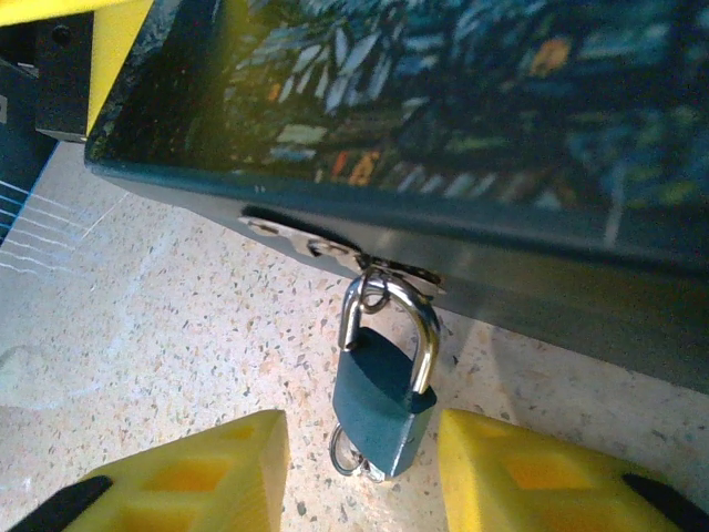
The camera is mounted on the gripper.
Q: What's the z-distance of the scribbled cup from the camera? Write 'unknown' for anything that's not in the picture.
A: unknown
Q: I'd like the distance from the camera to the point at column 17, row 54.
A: 14 centimetres
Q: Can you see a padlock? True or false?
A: true
